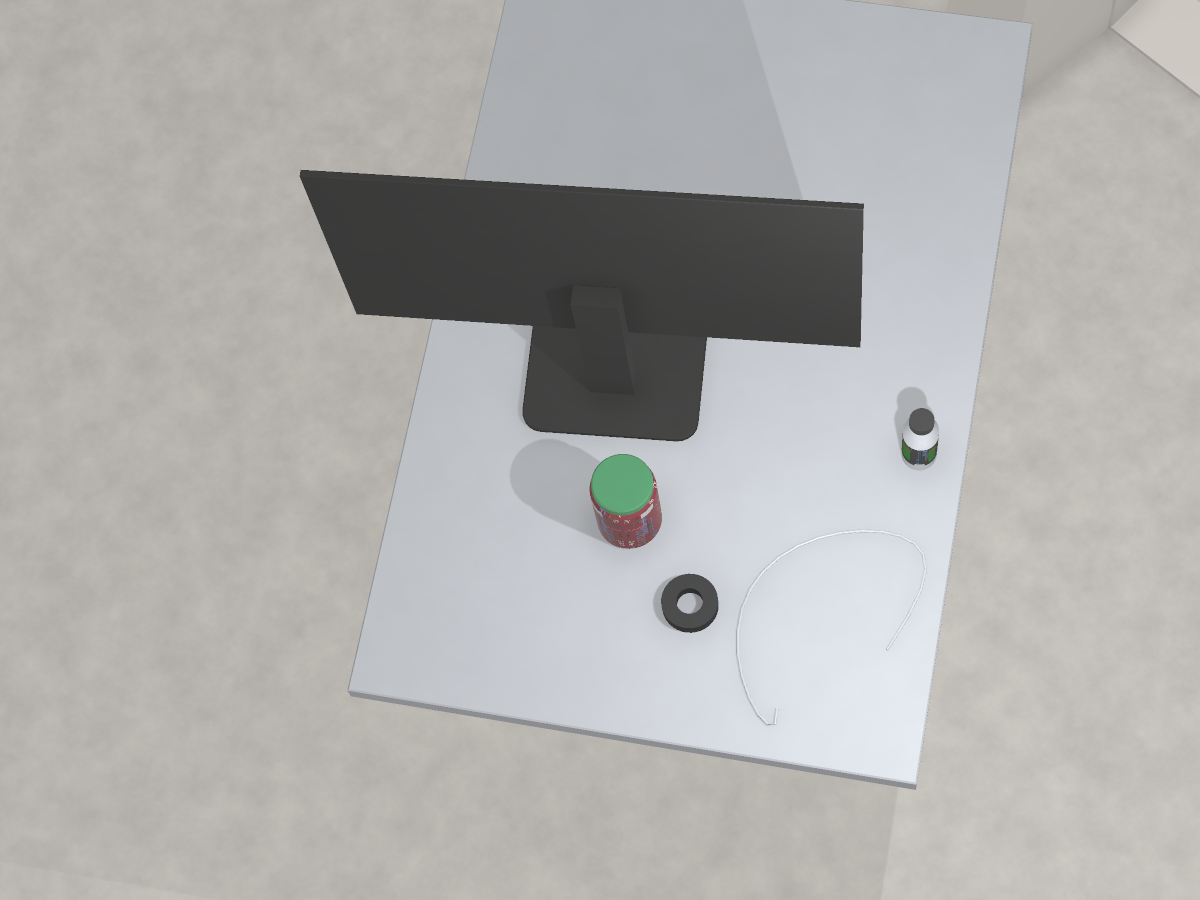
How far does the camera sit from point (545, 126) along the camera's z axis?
11.564 ft

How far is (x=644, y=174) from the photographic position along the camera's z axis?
3.49 metres

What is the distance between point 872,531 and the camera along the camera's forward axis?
10.799 feet

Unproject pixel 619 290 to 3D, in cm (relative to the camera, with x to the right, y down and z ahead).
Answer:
(2.2, -18.4, 312.8)

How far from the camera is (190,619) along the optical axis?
13.778 feet

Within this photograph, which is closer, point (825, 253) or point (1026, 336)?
point (825, 253)

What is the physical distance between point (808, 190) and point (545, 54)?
0.40m

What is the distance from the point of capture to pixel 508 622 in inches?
129.60

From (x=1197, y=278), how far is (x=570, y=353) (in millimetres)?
1311

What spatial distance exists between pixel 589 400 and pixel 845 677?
1.551 feet

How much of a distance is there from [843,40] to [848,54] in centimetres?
2.2

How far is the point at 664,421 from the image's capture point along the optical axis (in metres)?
3.36

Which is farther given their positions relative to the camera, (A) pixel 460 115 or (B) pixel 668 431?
(A) pixel 460 115

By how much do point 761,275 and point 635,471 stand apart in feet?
0.99

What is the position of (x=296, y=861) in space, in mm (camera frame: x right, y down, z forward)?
(-453, 614, 4052)

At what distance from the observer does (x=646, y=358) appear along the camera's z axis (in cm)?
338.8

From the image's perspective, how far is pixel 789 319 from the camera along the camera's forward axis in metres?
3.17

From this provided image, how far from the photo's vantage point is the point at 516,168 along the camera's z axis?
138.06 inches

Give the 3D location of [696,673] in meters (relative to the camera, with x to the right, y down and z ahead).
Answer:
(0.116, 0.268, 3.250)

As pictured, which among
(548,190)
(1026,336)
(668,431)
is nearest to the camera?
(548,190)

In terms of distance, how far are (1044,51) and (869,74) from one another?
879 millimetres

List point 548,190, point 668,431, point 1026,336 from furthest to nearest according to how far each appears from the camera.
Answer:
point 1026,336, point 668,431, point 548,190
